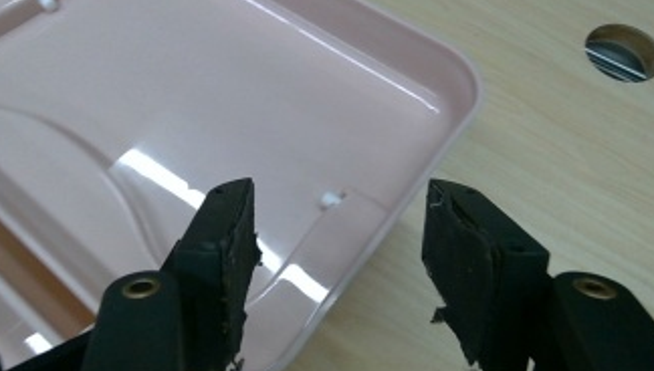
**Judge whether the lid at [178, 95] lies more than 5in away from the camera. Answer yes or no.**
Yes.

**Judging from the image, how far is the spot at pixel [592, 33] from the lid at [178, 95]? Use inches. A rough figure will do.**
12in.

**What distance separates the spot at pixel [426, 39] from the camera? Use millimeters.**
182mm.

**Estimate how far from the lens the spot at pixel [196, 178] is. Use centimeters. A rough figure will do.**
17cm.

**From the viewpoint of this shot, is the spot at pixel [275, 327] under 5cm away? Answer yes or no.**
No.

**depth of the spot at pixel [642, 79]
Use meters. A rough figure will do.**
0.31m.

